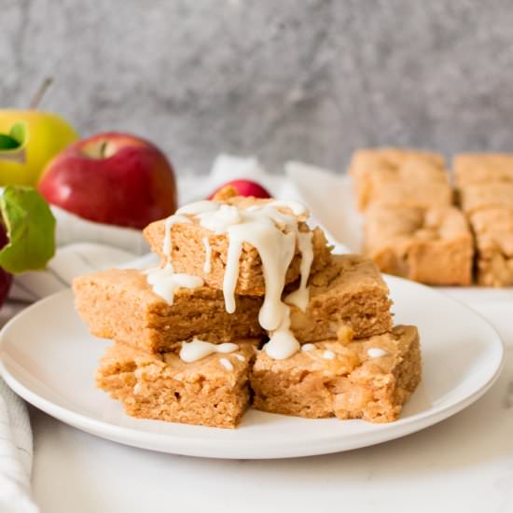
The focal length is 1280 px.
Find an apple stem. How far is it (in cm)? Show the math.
Position in the image: (40, 92)
Opposite edges: (31, 109), (50, 76)
Size in the image = sqrt((50 - 31)^2 + (109 - 76)^2) = 38 px
Actual size ≈ 2.3 cm
Distance = focal length * actual size / size in the image = 1280 * 2.3 / 38 = 77.5 cm
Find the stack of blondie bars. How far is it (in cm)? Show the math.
Position in the image: (247, 322)
Opposite edges: (76, 299), (418, 344)
Size in the image = sqrt((418 - 76)^2 + (344 - 299)^2) = 345 px
Actual size ≈ 12.7 cm
Distance = focal length * actual size / size in the image = 1280 * 12.7 / 345 = 47.1 cm
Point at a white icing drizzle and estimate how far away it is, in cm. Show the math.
Position in the image: (271, 255)
Opposite edges: (242, 208), (298, 350)
Size in the image = sqrt((298 - 242)^2 + (350 - 208)^2) = 153 px
Actual size ≈ 5.6 cm
Distance = focal length * actual size / size in the image = 1280 * 5.6 / 153 = 46.8 cm
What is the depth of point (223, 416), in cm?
45.4
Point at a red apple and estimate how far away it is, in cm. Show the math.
Position in the image: (112, 181)
Opposite edges: (43, 173), (175, 187)
Size in the image = sqrt((175 - 43)^2 + (187 - 173)^2) = 133 px
Actual size ≈ 7.1 cm
Distance = focal length * actual size / size in the image = 1280 * 7.1 / 133 = 68.3 cm
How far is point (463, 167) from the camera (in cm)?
81.8
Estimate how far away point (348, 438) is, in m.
0.432
